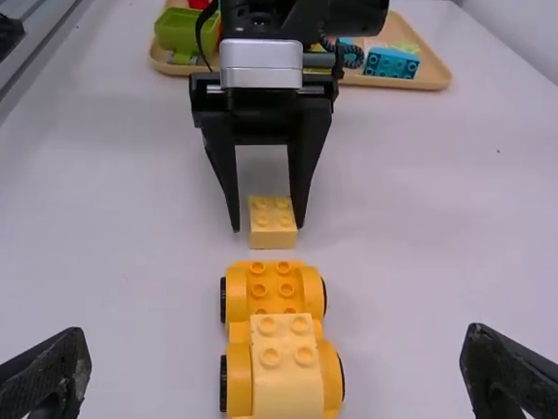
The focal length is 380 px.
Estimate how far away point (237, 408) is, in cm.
17.3
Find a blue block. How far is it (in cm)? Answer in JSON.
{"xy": [386, 61], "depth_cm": 45.9}
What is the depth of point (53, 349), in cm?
8.1
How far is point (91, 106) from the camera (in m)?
0.376
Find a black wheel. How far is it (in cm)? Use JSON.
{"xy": [224, 358], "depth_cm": 18.8}
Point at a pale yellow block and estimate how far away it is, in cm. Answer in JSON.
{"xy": [288, 388], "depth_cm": 17.0}
